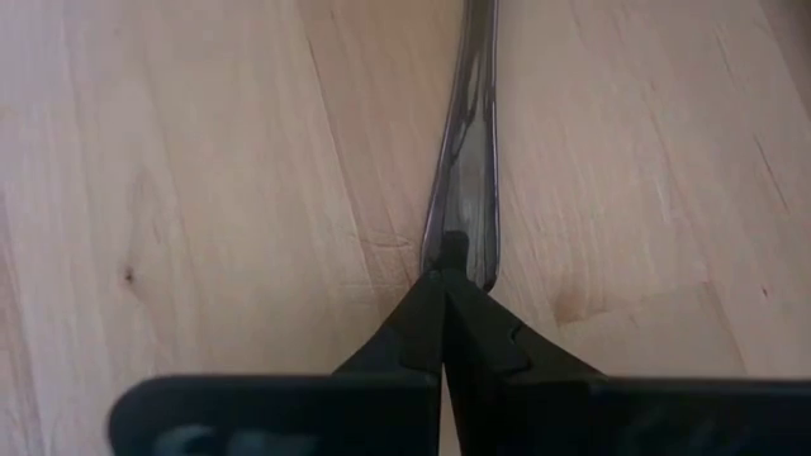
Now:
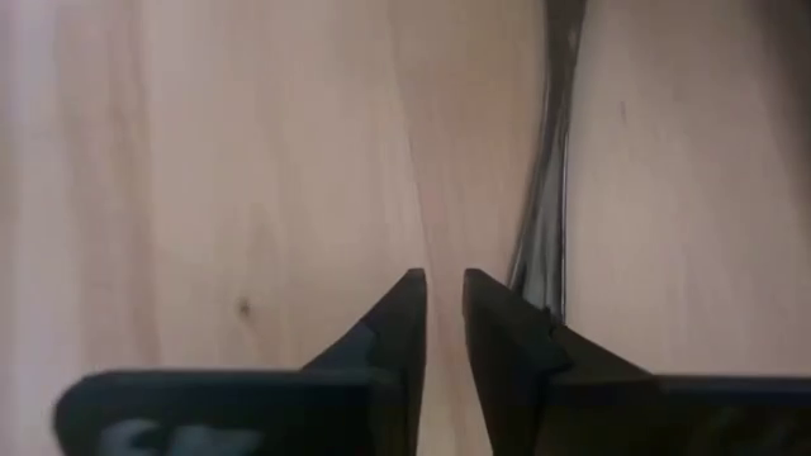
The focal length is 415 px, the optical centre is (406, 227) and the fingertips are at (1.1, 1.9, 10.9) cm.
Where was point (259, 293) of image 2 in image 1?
[145, 259]
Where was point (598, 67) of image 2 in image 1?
out of view
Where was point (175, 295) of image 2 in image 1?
[44, 270]
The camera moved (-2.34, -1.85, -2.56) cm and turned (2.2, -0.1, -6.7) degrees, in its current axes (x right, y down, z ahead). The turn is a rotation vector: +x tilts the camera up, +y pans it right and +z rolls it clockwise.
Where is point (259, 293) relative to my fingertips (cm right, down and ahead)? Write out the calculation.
In image 1: (145, 259)
Lens distortion: small
Corrected for the turn = (145, 259) rotated by (-2.2, 0.1, 6.7) degrees = (143, 244)
Shift in x = 143 − 259 = -116 px
Pixels from centre = 143 − 406 = -263 px
Depth = (focal length × move right − pixels from centre × move ahead) / shift = (415 × (-2.34) − (-263) × (-2.56)) / (-116) = (-971.1 − 673.28) / (-116) = -1644.38 / (-116) = 14.2 cm
Right of the camera = (x − centre x) × depth / focal length = (259 − 406) × 14.2 / 415 = -5.0 cm
Down from the camera = (y − centre y) × depth / focal length = (293 − 227) × 14.2 / 415 = 2.3 cm
Offset = (right, down, depth) − fingertips = (-5.0, 2.3, 14.2) − (1.1, 1.9, 10.9) = (-6.1, 0.4, 3.3) cm
Between the fingers? no
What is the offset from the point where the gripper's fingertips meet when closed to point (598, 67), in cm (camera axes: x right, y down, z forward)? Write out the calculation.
In image 1: out of view, so can't triangulate
Depth ≈ 15.9 cm
Right of the camera = (x − centre x) × depth / focal length = (598 − 406) × 15.9 / 415 = 7.4 cm
Down from the camera = (y − centre y) × depth / focal length = (67 − 227) × 15.9 / 415 = -6.1 cm
Offset = (right, down, depth) − fingertips = (7.4, -6.1, 15.9) − (1.1, 1.9, 10.9) = (6.3, -8.0, 5.0) cm
Between the fingers? no
